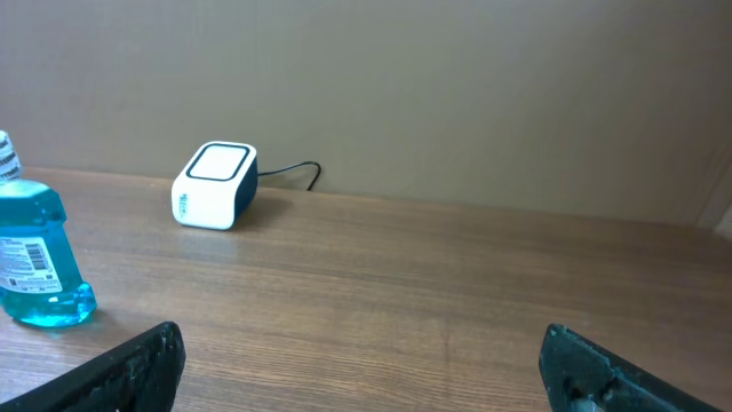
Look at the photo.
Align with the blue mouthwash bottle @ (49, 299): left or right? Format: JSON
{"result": "left"}
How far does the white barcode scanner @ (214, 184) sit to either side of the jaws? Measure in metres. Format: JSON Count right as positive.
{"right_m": -0.200}
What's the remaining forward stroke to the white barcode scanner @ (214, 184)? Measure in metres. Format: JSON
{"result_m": 0.387}
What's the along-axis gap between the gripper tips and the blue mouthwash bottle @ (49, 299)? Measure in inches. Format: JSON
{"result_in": 7.2}
